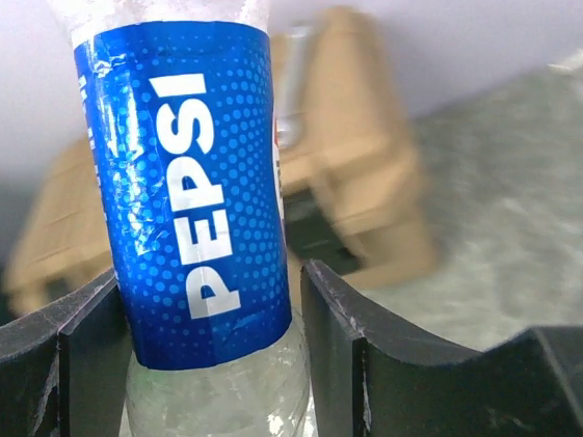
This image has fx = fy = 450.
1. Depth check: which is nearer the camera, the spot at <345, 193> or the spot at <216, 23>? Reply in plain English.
In this photo, of the spot at <345, 193> and the spot at <216, 23>, the one closer to the camera is the spot at <216, 23>.
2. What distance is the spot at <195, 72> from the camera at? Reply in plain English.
In this image, the depth of the spot at <195, 72> is roughly 9.9 centimeters.
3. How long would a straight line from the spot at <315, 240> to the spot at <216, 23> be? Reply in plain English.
The distance of the spot at <315, 240> from the spot at <216, 23> is about 27.2 centimeters.
